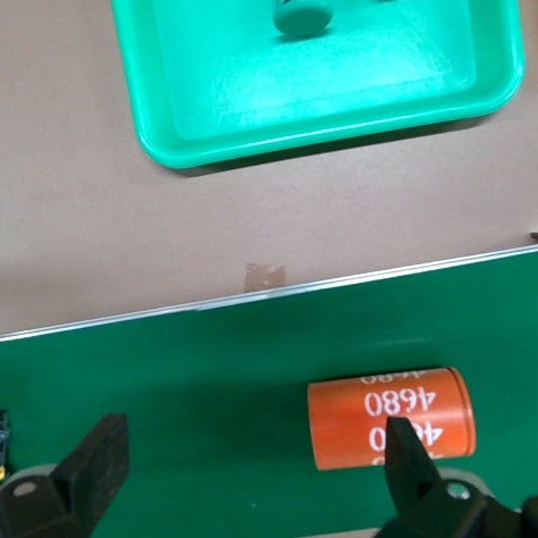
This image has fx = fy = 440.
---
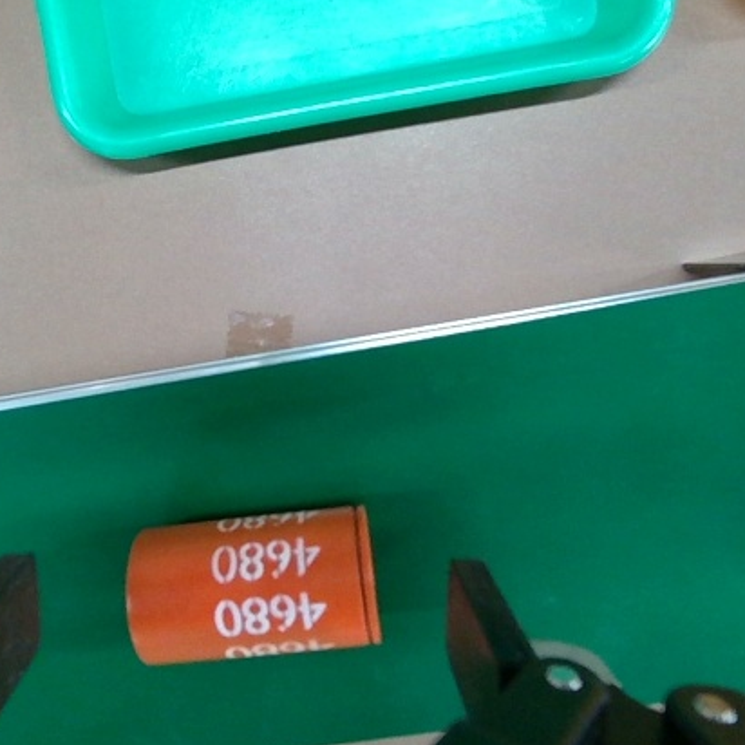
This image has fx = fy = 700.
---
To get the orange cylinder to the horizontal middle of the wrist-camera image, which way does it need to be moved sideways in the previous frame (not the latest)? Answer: left
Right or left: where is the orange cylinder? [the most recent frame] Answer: left
